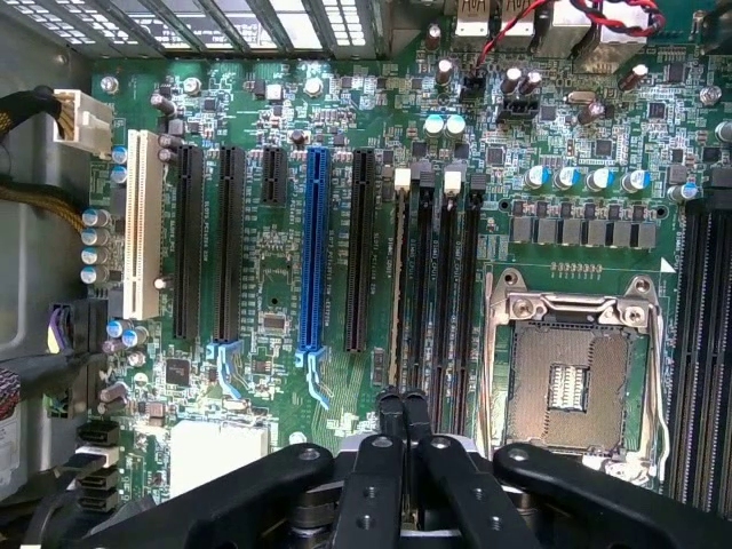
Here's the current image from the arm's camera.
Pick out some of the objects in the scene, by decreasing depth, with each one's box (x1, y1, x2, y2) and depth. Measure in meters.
black cable: [23, 453, 106, 547], 0.206 m
green motherboard: [93, 40, 732, 501], 0.199 m
white power connector: [54, 89, 114, 159], 0.198 m
black cable: [57, 308, 72, 348], 0.191 m
black cable: [0, 175, 86, 214], 0.186 m
black cable: [0, 350, 92, 399], 0.155 m

